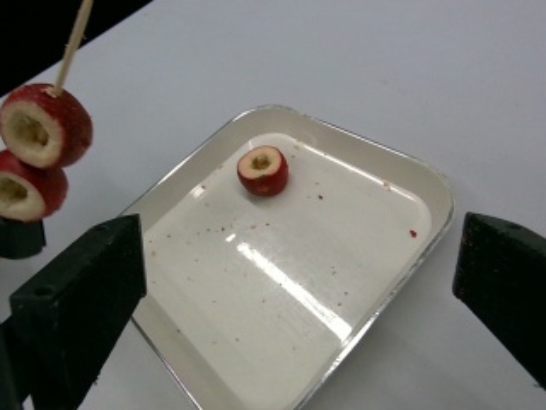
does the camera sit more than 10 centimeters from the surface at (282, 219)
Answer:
yes
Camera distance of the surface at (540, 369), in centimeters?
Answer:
Roughly 7.1 centimeters from the viewpoint.
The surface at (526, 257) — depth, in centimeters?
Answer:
Close to 7.4 centimeters.
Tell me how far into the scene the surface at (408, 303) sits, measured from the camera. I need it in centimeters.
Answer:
About 16.3 centimeters from the camera.
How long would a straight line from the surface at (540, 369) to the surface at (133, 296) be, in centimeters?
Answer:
Best guess: 8.4 centimeters.
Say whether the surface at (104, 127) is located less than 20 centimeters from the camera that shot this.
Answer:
no
